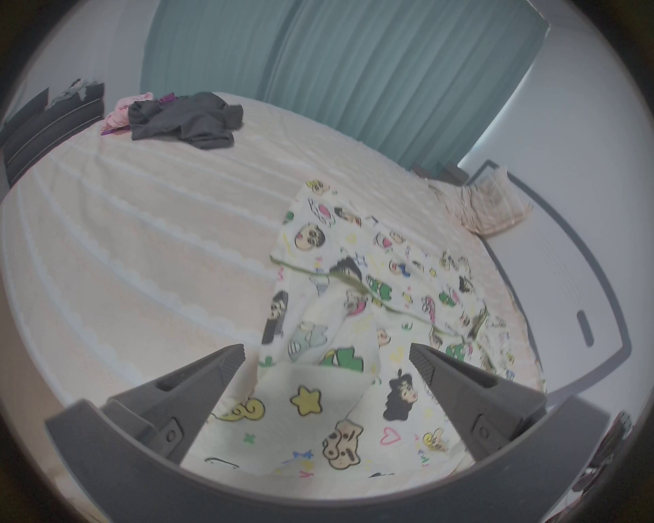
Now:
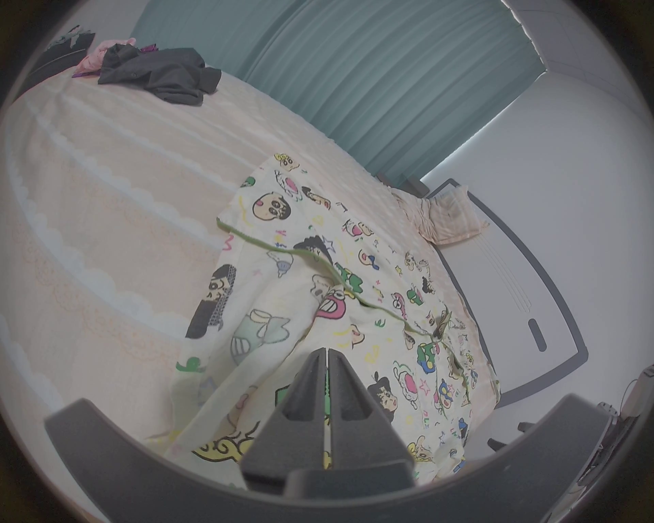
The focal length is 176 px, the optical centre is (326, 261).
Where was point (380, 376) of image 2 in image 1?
[403, 372]
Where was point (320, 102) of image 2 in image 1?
[342, 106]
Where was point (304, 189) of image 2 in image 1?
[336, 210]
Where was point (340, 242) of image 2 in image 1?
[371, 256]
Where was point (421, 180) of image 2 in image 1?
[458, 165]
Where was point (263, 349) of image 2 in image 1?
[310, 350]
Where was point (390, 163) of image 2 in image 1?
[424, 152]
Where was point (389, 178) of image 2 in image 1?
[425, 169]
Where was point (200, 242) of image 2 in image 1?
[260, 276]
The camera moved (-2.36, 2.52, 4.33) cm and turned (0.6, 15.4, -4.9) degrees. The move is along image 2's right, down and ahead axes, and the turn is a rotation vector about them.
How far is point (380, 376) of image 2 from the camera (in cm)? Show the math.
In image 1: (403, 372)
Lens distortion: too large to triangulate
Depth ≈ 15.5 cm
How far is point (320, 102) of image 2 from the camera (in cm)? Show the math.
In image 1: (342, 106)
Lens distortion: too large to triangulate
Depth ≈ 103.6 cm
